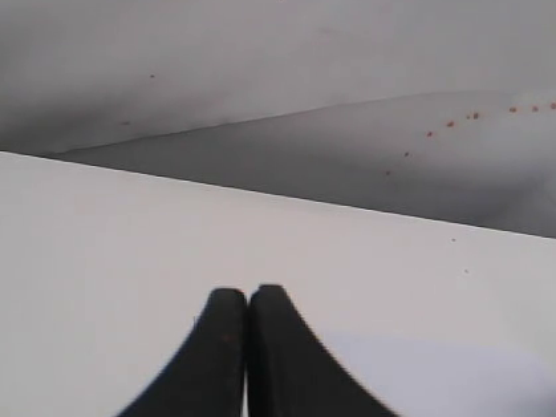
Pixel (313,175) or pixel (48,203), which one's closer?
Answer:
pixel (48,203)
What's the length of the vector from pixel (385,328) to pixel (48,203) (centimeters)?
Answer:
roughly 32.5 centimeters
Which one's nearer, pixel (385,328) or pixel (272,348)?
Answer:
pixel (272,348)
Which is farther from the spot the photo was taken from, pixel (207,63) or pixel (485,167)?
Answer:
pixel (485,167)
